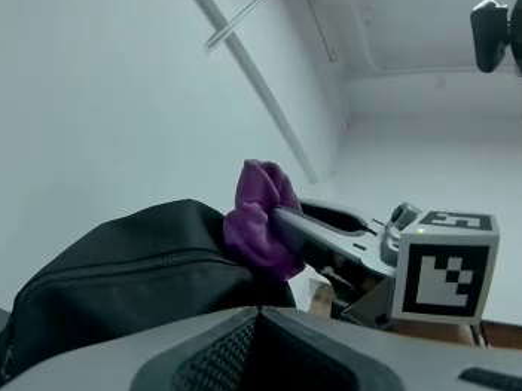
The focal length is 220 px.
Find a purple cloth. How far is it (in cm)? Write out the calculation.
Location: (263, 189)
Edges: (259, 162), (265, 270)
Span in pixels = sqrt((265 - 259)^2 + (270 - 162)^2) = 108 px
Real span ≈ 10.7 cm
Depth = focal length * real span / span in pixels = 220 * 10.7 / 108 = 21.8 cm
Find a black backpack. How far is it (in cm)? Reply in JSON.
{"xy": [158, 266], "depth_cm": 15.4}
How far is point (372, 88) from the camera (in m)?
1.808
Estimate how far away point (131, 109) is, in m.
0.697
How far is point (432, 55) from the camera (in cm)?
136.6
